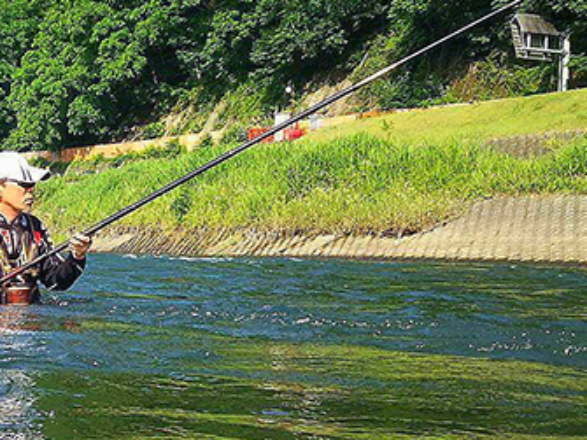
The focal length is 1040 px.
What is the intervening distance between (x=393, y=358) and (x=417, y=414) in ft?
6.50

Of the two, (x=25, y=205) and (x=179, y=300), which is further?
(x=179, y=300)

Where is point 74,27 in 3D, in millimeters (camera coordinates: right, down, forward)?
(-13689, -12061, 63452)

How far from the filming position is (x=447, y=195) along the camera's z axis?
22367 mm

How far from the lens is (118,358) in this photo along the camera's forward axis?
6.66 metres

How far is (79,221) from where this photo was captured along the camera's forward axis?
34.0 meters

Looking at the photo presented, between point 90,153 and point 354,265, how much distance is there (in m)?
44.3

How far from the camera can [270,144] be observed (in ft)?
103

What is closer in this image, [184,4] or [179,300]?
[179,300]

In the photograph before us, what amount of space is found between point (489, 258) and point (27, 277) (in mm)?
11912

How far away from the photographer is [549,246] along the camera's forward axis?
19.5 m

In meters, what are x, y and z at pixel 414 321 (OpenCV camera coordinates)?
(1.05, 0.89, 9.31)

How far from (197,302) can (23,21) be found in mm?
67656

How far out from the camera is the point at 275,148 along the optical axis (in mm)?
29364

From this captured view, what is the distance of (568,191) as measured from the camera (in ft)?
67.9

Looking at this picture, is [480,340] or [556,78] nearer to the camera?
[480,340]

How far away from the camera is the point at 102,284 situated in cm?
1441

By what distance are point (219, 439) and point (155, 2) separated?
5648 cm

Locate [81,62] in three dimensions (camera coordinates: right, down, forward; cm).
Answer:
(-1309, -974, 6281)

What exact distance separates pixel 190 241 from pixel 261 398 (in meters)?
21.6

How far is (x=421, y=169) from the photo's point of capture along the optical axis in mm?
23888

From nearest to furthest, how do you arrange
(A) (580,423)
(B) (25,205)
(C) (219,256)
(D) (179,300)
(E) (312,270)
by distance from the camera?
(A) (580,423) < (B) (25,205) < (D) (179,300) < (E) (312,270) < (C) (219,256)

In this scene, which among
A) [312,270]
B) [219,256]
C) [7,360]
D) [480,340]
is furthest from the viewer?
[219,256]
